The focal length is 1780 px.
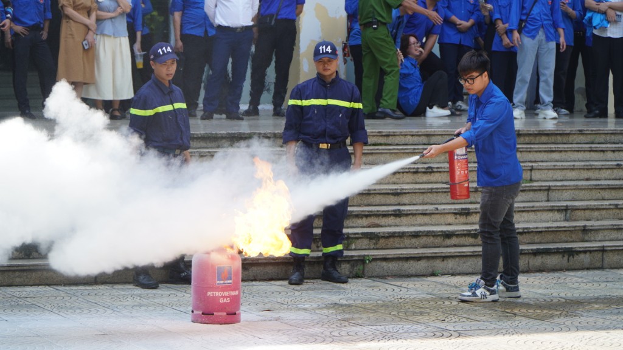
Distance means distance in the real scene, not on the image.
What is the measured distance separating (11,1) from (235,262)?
1140 centimetres

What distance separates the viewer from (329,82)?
17656 mm

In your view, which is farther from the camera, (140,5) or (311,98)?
(140,5)

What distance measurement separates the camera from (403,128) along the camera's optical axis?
75.7ft

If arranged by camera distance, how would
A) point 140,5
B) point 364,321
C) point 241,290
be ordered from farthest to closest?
1. point 140,5
2. point 241,290
3. point 364,321

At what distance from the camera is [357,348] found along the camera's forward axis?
12.3 metres

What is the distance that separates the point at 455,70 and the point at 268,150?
977cm

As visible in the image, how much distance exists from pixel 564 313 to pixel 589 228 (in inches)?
196

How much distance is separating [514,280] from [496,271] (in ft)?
1.00

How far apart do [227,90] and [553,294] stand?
1400 cm

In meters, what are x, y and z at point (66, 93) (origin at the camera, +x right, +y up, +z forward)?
(-2.24, 0.74, 16.22)

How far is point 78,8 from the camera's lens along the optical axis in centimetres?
2437

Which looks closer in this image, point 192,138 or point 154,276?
point 154,276

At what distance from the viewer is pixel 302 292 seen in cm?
1644

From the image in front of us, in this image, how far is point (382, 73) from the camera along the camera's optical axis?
28406 mm

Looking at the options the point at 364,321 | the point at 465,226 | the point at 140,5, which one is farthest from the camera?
the point at 140,5

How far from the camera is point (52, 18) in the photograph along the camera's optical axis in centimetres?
2827

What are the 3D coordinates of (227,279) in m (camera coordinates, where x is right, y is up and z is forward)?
(-0.64, -0.81, 13.63)

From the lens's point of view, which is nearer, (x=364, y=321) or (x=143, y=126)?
(x=364, y=321)

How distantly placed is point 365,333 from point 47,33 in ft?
43.9

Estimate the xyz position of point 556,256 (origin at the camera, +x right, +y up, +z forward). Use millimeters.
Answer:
(2598, -862, 18844)

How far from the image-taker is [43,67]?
24984 mm

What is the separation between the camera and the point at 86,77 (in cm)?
2480
